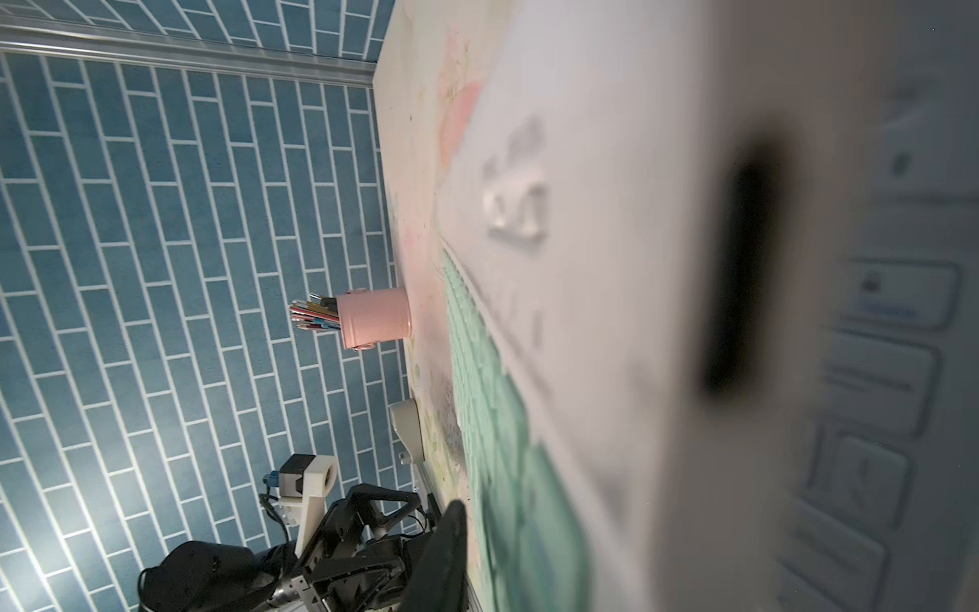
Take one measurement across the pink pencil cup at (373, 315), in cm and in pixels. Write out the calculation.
Physical span ≈ 8.3 cm
Edges: (370, 291), (378, 341)
Span in pixels = √((378 - 370)² + (341 - 291)²) = 51 px
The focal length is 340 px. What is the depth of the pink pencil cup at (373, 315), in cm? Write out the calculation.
Distance from the camera = focal length × physical span / span in pixels = 340 × 8.3 / 51 = 55.3 cm
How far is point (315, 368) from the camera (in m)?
0.728
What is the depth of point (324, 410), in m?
0.753
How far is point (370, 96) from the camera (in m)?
0.674
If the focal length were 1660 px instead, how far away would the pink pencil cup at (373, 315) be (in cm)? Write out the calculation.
Distance from the camera = focal length × physical span / span in pixels = 1660 × 8.3 / 51 = 270.2 cm
